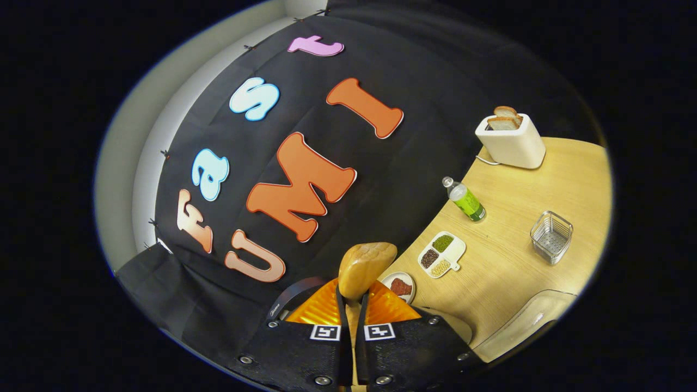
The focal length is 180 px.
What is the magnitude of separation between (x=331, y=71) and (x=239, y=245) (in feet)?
3.083

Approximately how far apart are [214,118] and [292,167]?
0.489m

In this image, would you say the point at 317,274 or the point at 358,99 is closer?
the point at 358,99

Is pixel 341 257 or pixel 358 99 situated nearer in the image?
pixel 358 99

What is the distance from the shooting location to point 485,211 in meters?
0.435

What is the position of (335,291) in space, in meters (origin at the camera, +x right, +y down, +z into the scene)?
(-0.009, 0.076, 0.112)

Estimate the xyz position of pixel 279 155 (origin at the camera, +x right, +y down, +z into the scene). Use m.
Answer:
(-0.249, -0.182, 0.578)

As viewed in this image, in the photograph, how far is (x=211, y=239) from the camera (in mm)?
645

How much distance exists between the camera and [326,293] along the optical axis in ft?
0.352

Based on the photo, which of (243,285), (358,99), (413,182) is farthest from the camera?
(243,285)

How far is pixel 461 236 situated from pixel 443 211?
0.624 feet

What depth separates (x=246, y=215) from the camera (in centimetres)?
62.4

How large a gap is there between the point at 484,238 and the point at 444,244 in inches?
6.39

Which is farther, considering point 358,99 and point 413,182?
point 413,182

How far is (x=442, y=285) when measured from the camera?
0.429 metres

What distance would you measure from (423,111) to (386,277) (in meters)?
0.813

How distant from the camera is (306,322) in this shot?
7.3 cm

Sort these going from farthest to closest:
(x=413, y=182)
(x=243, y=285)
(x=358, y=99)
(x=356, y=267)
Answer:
(x=243, y=285), (x=413, y=182), (x=358, y=99), (x=356, y=267)

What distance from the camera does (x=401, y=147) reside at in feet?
2.033

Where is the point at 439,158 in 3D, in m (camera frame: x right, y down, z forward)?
(0.387, -0.198, 0.640)

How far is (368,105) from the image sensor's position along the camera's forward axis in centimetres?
56.7

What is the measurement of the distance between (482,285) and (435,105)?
763mm

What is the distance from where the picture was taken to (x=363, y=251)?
0.104 meters
